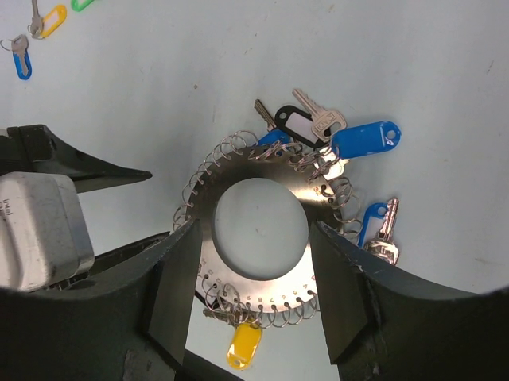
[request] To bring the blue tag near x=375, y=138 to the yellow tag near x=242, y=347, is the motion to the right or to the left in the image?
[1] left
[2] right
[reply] 1
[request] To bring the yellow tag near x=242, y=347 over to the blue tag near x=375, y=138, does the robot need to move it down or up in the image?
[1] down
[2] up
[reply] 2
